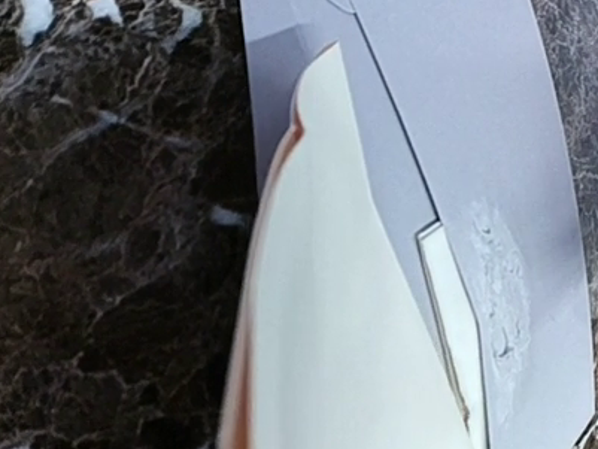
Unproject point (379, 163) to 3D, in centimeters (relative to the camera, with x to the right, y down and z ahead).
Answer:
(2.0, -1.5, 12.5)

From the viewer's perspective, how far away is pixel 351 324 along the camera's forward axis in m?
0.114

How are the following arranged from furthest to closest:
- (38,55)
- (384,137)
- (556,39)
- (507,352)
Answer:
1. (556,39)
2. (507,352)
3. (384,137)
4. (38,55)

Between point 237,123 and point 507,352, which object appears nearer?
point 237,123

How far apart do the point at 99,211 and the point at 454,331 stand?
10.5 cm

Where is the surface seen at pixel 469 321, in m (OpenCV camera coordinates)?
(0.052, 0.029, 0.148)

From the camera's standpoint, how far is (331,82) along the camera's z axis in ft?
0.366

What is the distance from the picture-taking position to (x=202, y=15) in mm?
98

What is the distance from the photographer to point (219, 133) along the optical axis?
101 mm

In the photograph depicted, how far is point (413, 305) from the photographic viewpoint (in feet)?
0.434

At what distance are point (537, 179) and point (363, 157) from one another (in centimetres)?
8.7

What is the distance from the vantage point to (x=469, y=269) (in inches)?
5.79

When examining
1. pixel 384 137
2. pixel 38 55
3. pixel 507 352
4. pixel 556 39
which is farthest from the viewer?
pixel 556 39

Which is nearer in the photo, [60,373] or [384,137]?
[60,373]

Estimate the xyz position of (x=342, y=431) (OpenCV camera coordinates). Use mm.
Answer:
(10, 47, 111)

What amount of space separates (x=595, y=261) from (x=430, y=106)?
0.448ft

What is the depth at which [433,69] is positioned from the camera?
0.449 ft

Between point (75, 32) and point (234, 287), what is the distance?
60 mm

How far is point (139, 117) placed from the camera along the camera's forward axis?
92mm

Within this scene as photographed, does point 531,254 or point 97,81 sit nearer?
point 97,81

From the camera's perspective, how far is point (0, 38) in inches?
2.97

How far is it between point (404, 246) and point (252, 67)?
0.060 m

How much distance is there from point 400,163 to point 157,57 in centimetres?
6.7
